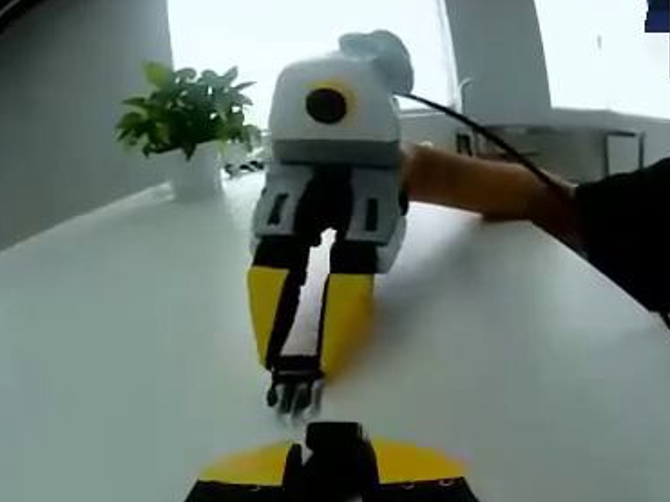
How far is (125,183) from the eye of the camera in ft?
7.726

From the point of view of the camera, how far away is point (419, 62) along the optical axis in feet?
7.204

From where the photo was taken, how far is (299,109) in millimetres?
200

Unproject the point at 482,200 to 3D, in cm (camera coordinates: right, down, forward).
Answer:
(13.6, -4.7, 33.5)

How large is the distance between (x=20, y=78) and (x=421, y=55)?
302.3 centimetres

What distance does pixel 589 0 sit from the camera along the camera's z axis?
1753 mm

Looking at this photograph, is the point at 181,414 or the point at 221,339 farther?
the point at 221,339

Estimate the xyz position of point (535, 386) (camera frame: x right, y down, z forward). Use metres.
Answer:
(0.086, 0.057, 0.140)

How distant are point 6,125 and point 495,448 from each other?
356.1 centimetres

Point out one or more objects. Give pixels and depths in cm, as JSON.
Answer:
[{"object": "white table", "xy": [29, 426], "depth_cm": 14.0}, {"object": "potted plant", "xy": [187, 115], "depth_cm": 84.7}]

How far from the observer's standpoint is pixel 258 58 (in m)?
2.214

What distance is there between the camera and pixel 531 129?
2058mm

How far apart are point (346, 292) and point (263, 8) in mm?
2550

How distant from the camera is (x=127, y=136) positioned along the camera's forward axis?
34.96 inches

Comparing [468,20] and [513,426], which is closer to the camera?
[513,426]

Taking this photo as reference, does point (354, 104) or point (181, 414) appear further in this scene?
point (354, 104)

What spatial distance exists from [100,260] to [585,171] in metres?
2.612

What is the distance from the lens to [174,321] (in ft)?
0.818
